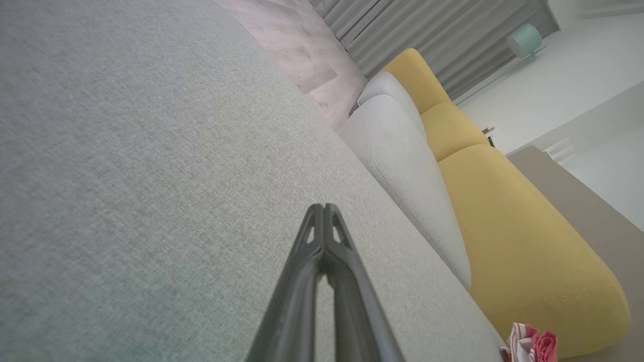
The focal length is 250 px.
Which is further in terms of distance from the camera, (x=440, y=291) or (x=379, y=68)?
(x=379, y=68)

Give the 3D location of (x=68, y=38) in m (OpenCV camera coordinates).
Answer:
(-0.151, -0.091, 0.136)

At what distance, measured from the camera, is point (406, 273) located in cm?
29.2

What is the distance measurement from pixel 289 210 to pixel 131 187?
0.340 feet

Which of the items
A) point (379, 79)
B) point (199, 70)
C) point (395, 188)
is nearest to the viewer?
point (199, 70)

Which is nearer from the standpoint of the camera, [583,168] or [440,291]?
[440,291]

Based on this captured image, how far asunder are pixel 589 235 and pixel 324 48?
92.57 inches

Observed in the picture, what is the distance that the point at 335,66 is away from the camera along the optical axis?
228.9cm

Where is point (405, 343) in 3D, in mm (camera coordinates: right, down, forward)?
(76, 137, 218)

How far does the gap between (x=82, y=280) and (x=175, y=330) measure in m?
0.042

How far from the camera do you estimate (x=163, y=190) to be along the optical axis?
133mm

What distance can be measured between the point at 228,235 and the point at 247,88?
16.5cm

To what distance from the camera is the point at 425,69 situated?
2.469 meters

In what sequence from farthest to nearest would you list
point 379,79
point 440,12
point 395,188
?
point 440,12
point 379,79
point 395,188

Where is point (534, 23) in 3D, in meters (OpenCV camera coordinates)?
(2.437, -1.926, 2.659)

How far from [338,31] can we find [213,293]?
3.689 meters

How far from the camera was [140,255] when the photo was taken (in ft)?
0.365

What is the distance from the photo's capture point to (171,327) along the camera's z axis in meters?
0.107

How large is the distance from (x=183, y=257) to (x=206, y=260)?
0.012 meters

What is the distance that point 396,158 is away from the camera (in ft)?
2.235

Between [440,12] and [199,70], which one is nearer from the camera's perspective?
[199,70]

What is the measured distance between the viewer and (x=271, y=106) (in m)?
0.266

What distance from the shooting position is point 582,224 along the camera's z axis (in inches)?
39.45
